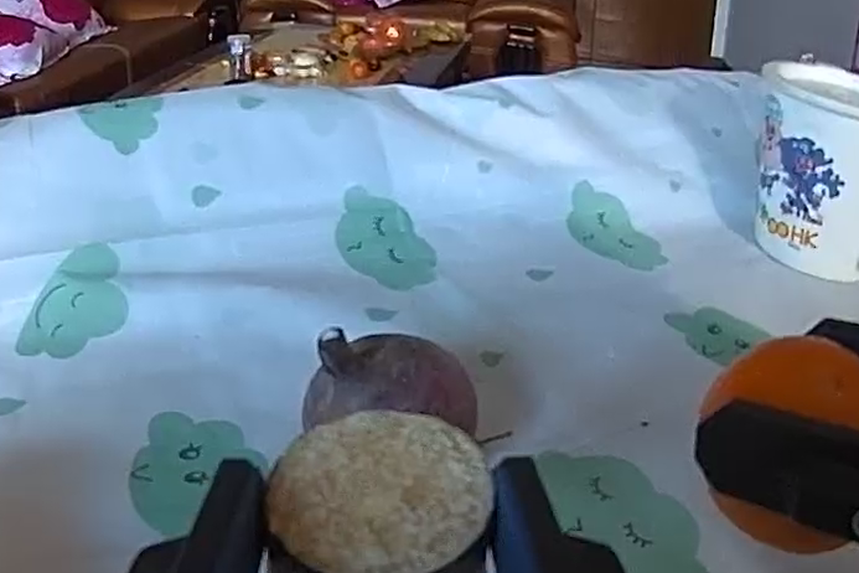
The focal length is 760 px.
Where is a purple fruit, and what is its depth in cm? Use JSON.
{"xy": [379, 371], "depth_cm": 21.0}
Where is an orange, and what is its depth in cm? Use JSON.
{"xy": [813, 377], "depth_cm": 13.4}
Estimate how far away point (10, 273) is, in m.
0.316
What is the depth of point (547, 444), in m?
0.245
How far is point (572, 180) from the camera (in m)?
0.395
